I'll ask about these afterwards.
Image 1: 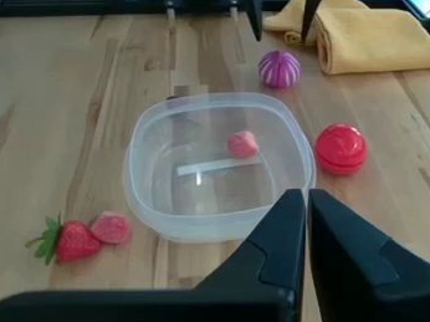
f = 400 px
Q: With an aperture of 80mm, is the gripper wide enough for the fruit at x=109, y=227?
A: yep
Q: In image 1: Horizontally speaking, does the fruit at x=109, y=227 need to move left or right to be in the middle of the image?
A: right
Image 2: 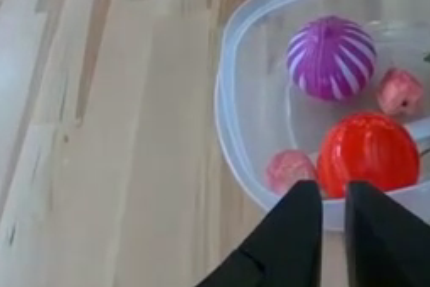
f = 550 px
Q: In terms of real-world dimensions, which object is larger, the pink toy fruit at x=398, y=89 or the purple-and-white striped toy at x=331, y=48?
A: the purple-and-white striped toy
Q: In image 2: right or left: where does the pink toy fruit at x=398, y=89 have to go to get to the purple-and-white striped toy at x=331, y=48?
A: left
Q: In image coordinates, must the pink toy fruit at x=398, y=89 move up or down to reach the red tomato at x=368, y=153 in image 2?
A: down
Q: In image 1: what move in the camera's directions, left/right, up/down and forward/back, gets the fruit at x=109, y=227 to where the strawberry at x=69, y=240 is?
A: 26mm to the left / 6mm down / 20mm back
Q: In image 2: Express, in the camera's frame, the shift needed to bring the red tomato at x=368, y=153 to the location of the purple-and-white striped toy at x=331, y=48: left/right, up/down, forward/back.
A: 17mm to the left / 61mm up / 42mm forward
